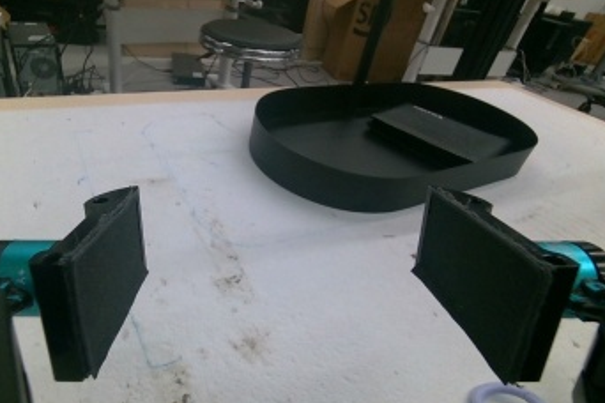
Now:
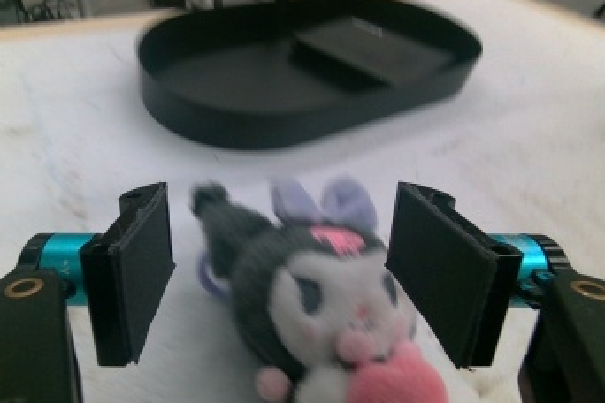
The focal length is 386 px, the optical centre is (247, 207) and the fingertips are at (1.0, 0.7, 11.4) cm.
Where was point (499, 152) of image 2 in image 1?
[571, 224]
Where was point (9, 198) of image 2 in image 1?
[165, 239]
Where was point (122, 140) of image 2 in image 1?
[247, 194]
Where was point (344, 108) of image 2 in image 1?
[425, 179]
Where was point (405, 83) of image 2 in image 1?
[473, 161]
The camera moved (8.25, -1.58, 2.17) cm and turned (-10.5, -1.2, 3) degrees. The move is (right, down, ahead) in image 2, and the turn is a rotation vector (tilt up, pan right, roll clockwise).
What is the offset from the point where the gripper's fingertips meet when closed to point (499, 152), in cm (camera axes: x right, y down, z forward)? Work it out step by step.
Same point in image 1: (571, 224)
Lens distortion: small
Without the rotation = (571, 224) rotated by (10.5, 1.2, -3) degrees = (588, 135)
Disparity in x = 588 - 499 = 89 px
Pixels from centre = 588 - 247 = 341 px
Depth = (focal length * move right - pixels from centre * move ahead) / disparity = (386 * 8.25 - 341 * 2.17) / 89 = (3184.5 - 739.97) / 89 = 2444.53 / 89 = 27.5 cm
Right of the camera ~ 18.2 cm
Down from the camera ~ -3.9 cm
From the fingertips = (right, down, depth) - fingertips = (18.2, -3.9, 27.5) - (1.0, 0.7, 11.4) = (17.2, -4.6, 16.1) cm
Would the fingertips close on that exact spot? no
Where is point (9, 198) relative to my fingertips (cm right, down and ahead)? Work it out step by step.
Same point in image 1: (165, 239)
Lens distortion: small
Without the rotation = (165, 239) rotated by (10.5, 1.2, -3) degrees = (173, 172)
Disparity in x = 173 - 9 = 164 px
Pixels from centre = 173 - 247 = -74 px
Depth = (focal length * move right - pixels from centre * move ahead) / disparity = (386 * 8.25 - (-74) * 2.17) / 164 = (3184.5 - (-160.58)) / 164 = 3345.08 / 164 = 20.4 cm
Right of the camera = (x - centre x) * depth / focal length = (9 - 247) * 20.4 / 386 = -12.6 cm
Down from the camera = (y - centre y) * depth / focal length = (198 - 207) * 20.4 / 386 = -0.5 cm
From the fingertips = (right, down, depth) - fingertips = (-12.6, -0.5, 20.4) - (1.0, 0.7, 11.4) = (-13.6, -1.2, 9.0) cm
Would the fingertips close on that exact spot? no
